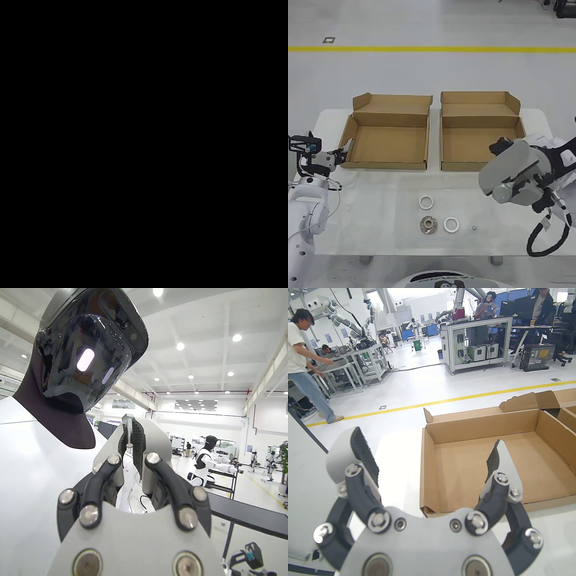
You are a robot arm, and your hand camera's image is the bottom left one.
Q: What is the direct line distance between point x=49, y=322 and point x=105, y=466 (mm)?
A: 220 mm
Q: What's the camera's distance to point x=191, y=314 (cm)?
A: 331.2 cm
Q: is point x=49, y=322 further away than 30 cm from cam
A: no
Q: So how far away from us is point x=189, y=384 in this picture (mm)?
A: 6303 mm
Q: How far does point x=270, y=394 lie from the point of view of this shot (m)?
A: 5.476 m
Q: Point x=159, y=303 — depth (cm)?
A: 323.3 cm
